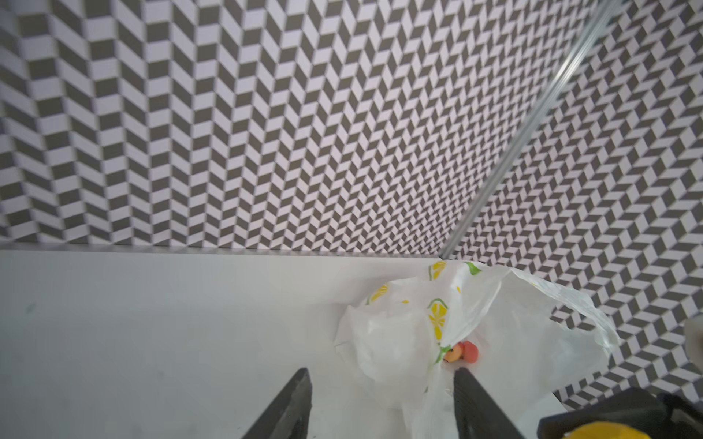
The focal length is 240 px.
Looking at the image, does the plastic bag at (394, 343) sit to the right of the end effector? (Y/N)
Y.
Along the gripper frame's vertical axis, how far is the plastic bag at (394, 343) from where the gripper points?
Down: 0.208 m.
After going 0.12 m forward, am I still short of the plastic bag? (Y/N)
Y.
